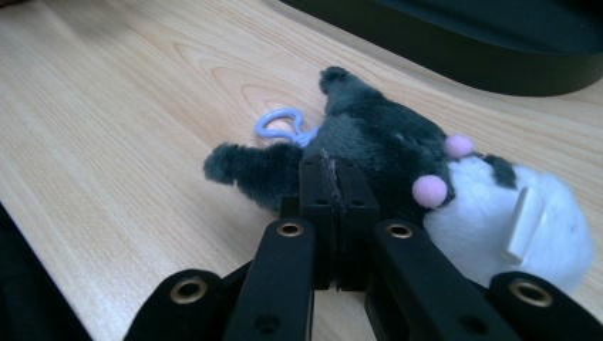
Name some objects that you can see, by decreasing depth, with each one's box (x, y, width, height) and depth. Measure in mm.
dark green tray: [282, 0, 321, 97]; 190 mm
gray white plush toy: [203, 67, 390, 224]; 92 mm

